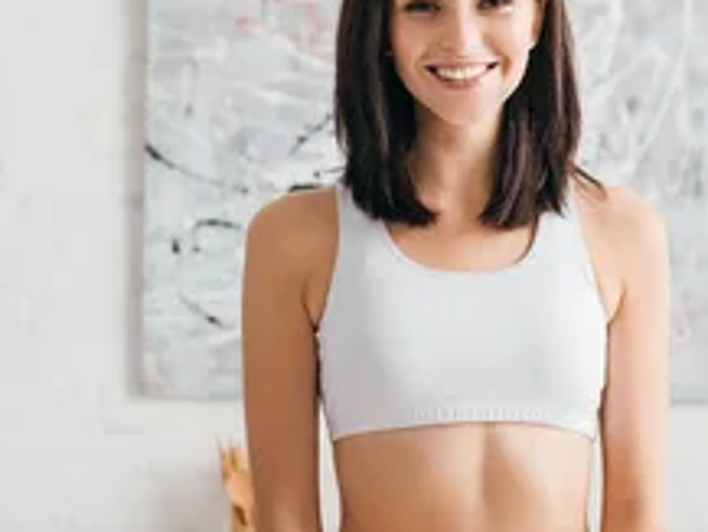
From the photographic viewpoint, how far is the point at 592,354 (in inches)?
109

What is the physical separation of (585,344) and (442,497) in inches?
9.3

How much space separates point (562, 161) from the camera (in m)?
2.77

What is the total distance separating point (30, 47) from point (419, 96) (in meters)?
1.76

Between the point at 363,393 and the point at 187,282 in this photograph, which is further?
the point at 187,282

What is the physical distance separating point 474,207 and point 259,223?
0.25 metres

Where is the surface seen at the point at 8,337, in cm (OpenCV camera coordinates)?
(-60, 12, 426)

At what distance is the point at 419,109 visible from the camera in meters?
2.75

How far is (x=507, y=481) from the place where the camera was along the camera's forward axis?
273cm

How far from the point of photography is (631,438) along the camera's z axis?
108 inches

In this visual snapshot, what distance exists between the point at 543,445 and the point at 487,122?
1.21ft

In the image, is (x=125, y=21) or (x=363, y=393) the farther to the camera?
(x=125, y=21)

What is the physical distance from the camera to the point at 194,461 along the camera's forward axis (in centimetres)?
426

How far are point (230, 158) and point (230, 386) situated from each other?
396 mm

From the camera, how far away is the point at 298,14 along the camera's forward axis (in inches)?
168

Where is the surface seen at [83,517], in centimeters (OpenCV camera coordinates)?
(-47, 43, 426)

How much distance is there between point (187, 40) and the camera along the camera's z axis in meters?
4.26

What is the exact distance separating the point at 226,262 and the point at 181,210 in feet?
0.39

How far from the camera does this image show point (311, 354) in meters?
2.76

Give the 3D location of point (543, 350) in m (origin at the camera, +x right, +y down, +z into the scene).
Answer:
(0.21, 0.10, 2.73)
